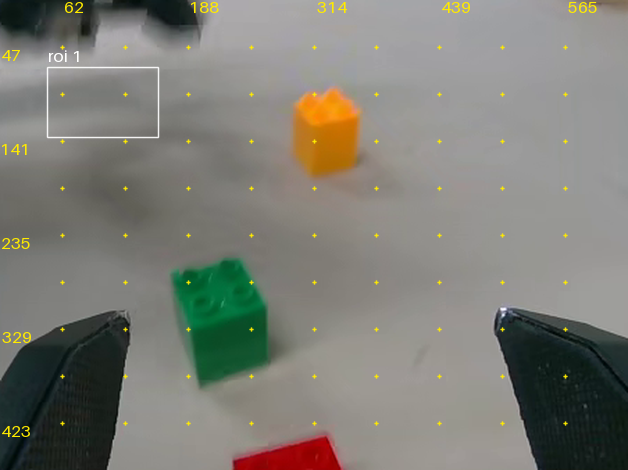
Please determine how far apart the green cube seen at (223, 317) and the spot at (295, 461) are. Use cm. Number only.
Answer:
6.1
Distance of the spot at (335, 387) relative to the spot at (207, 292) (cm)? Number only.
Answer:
6.3
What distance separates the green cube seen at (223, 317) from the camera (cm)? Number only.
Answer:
19.3
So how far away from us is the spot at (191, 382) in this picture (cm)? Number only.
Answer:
21.7
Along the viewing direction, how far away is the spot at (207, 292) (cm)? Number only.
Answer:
20.3
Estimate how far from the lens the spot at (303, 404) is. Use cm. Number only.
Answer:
21.0
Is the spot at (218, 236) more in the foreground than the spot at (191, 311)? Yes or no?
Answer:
no
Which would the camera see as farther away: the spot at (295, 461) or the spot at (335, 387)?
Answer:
spot at (335, 387)
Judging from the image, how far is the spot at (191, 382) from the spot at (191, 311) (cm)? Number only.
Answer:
4.0
